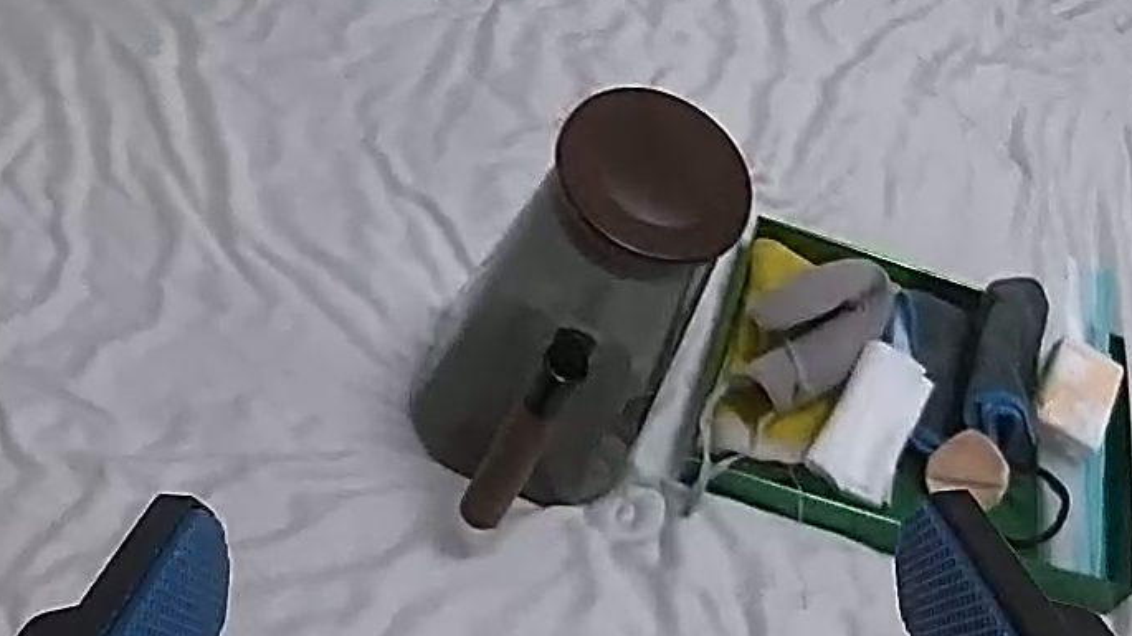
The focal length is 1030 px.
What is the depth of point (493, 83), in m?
0.76
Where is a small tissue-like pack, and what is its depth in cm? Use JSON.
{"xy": [1084, 385], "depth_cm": 58.9}
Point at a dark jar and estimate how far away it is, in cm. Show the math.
Pixel: (580, 311)
Edges: (490, 481), (704, 111)
Apparent span = sqrt((704 - 490)^2 + (481 - 111)^2) = 427 px
Physical span: about 18.6 cm
Distance from the camera = focal length * physical span / apparent span = 1030 * 18.6 / 427 = 44.9 cm
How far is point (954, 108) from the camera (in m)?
0.85
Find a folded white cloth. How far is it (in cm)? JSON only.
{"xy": [878, 427], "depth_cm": 55.8}
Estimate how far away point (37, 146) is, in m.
0.63
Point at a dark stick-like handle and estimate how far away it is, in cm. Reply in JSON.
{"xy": [531, 443], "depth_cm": 43.3}
